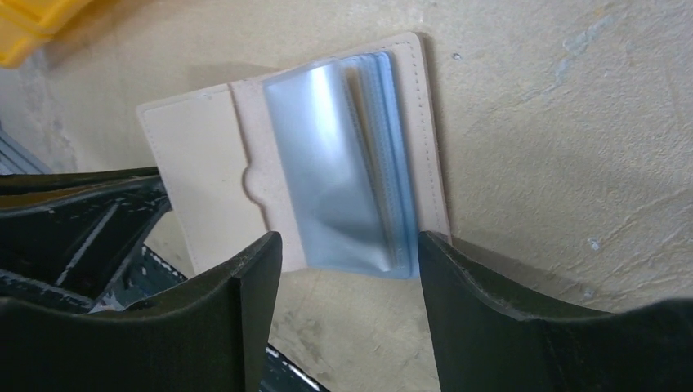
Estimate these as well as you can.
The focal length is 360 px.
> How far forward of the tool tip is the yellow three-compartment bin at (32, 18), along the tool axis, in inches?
6.1 in
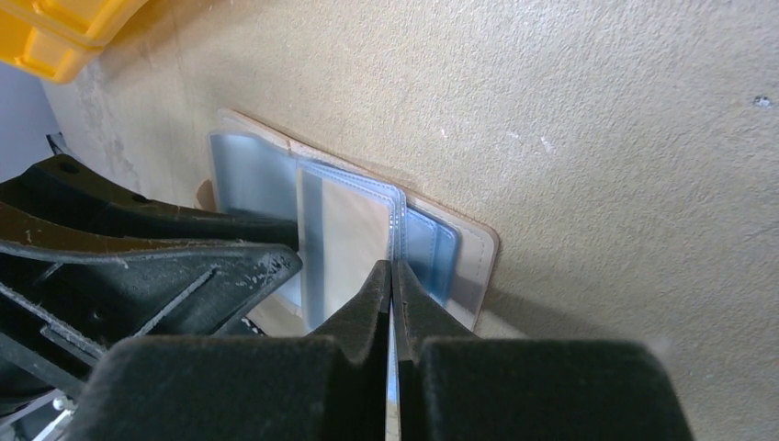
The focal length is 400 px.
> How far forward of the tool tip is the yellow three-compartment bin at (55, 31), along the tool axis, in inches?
4.9 in
